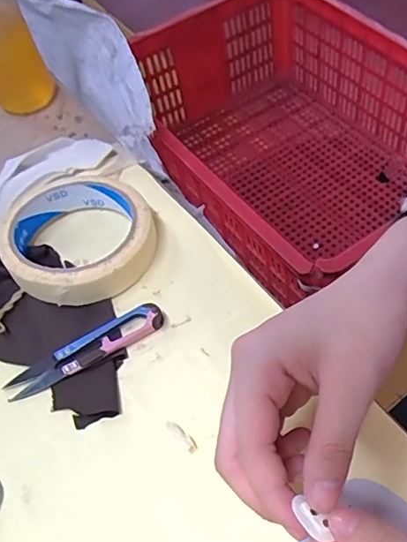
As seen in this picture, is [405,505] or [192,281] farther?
[192,281]

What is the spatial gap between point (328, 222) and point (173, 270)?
594mm

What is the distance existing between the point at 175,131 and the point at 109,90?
1.103 feet

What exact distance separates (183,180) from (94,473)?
25.75 inches

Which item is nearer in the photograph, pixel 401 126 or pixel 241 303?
pixel 241 303

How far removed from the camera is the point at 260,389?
0.202m

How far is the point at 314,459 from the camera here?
7.33 inches

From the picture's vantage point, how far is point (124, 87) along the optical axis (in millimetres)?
770

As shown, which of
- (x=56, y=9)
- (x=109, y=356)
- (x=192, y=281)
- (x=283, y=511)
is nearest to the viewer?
(x=283, y=511)

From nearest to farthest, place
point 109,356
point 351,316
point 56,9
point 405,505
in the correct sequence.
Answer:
point 351,316, point 405,505, point 109,356, point 56,9

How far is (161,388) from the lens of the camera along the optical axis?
302 millimetres

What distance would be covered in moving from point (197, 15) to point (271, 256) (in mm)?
526

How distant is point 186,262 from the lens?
1.199 ft

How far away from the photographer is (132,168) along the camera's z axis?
0.429 metres

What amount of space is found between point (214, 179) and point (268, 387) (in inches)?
20.69

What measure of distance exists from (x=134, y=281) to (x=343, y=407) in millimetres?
196

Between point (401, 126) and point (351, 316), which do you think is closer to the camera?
point (351, 316)

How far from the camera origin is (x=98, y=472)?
27.3 cm

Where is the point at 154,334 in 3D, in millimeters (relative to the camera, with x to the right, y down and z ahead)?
(-30, 42, 325)

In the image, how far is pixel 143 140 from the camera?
73.7 centimetres

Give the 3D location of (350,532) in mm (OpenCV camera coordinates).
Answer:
(56, 100, 172)

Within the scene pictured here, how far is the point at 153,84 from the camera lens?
103.5cm

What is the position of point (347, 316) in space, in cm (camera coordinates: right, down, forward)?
(6.1, 1.9, 20.8)
